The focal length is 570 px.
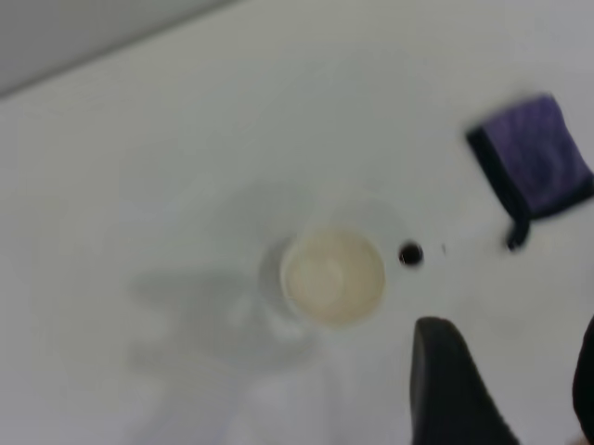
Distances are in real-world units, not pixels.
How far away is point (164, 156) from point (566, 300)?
17.49 inches

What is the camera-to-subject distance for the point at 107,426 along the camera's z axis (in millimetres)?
531

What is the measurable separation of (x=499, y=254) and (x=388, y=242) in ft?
0.397

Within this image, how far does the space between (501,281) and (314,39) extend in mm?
324

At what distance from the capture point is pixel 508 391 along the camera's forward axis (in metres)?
0.586

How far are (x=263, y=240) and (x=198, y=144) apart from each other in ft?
0.387

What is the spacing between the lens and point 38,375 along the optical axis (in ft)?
1.734

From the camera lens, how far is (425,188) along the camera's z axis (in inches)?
23.69

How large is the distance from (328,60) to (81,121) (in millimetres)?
259

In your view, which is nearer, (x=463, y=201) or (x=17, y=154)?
(x=17, y=154)

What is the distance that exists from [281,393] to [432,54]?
0.392 m

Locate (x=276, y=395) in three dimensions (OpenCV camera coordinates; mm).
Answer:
(-26, 162, 554)

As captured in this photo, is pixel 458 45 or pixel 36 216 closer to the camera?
pixel 36 216

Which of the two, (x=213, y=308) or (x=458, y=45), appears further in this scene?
(x=458, y=45)

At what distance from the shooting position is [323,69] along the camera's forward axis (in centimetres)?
60.4

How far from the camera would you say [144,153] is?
56.7cm

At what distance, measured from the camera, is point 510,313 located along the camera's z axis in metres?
0.597

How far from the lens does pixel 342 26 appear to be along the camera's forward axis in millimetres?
613

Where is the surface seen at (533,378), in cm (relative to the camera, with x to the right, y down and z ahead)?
(23.7, 15.4, 59.1)

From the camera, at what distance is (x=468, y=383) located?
97 millimetres

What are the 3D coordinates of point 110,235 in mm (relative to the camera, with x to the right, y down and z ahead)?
(-186, 6, 553)
